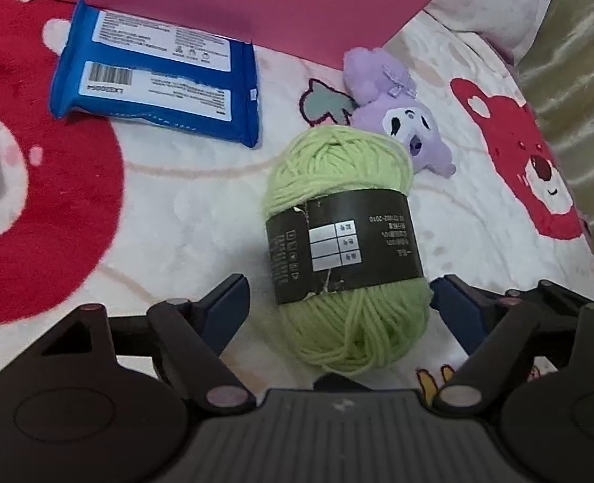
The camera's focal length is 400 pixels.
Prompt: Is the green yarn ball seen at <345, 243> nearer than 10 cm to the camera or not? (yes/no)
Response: No

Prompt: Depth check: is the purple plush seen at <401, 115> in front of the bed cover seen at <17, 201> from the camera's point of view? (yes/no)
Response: No

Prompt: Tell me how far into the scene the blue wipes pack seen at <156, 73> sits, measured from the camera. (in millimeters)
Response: 200 mm

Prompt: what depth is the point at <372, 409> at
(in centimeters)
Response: 6.2 cm

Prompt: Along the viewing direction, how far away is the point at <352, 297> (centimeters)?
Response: 16.3 cm

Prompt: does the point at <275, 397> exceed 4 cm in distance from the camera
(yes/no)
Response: Yes

